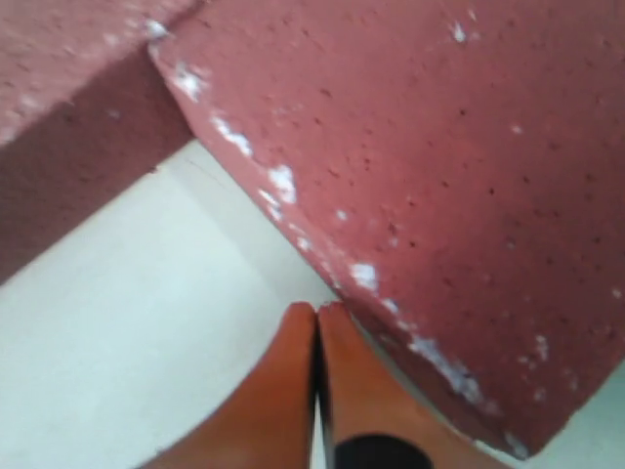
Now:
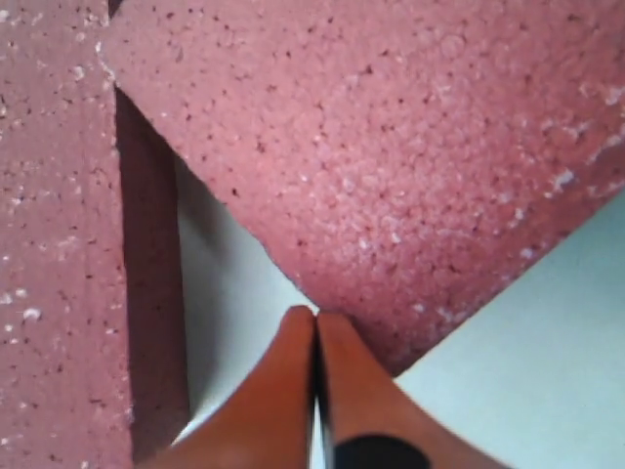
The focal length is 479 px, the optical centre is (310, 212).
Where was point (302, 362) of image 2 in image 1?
on the gripper
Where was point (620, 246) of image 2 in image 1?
out of view
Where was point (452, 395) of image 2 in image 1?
out of view
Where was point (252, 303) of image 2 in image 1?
out of view
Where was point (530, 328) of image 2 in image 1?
out of view
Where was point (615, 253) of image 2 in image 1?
out of view
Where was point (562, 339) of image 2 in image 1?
out of view
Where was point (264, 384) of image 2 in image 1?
on the gripper
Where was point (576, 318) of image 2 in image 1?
out of view
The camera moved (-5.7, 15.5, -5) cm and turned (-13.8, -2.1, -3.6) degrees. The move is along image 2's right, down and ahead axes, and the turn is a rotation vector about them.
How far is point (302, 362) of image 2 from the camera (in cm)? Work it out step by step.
Match in image 1: it moves with the camera, so can't triangulate
Depth by eye ≈ 8.7 cm
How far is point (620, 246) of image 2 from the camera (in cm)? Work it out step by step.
Match in image 1: out of view, so can't triangulate
Depth by eye ≈ 18.6 cm
